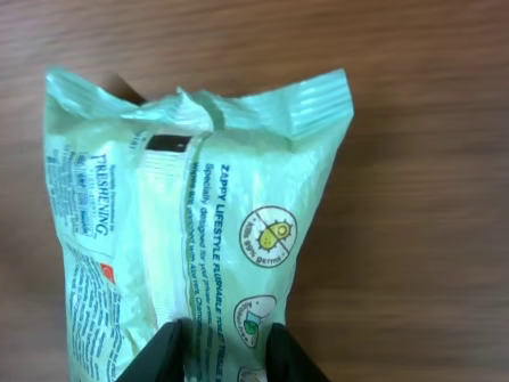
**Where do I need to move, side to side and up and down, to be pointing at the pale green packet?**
Left: 8 millimeters, up: 42 millimeters

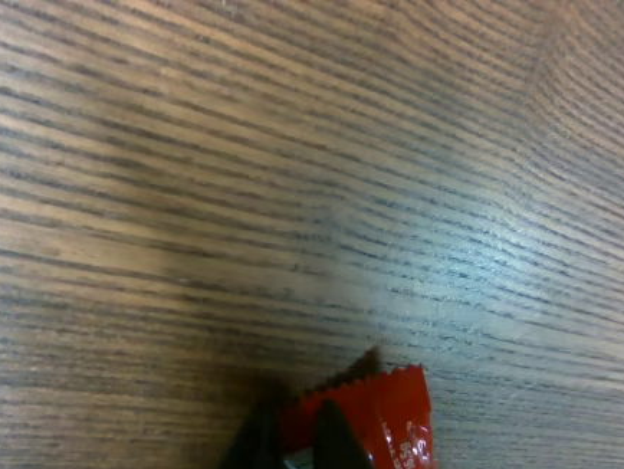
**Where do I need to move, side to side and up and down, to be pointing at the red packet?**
Right: 20 millimeters, up: 2 millimeters

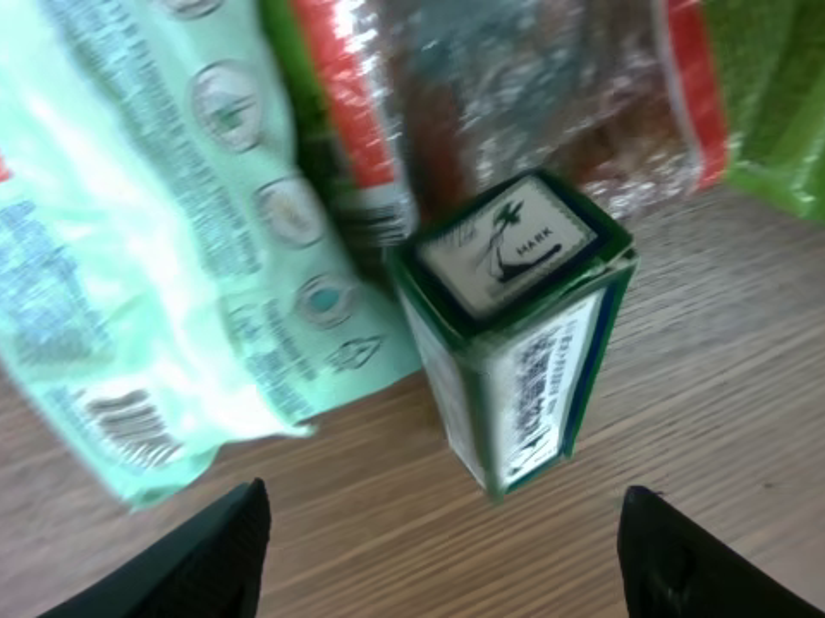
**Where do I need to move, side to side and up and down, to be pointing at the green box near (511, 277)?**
Right: 11 millimeters, up: 39 millimeters

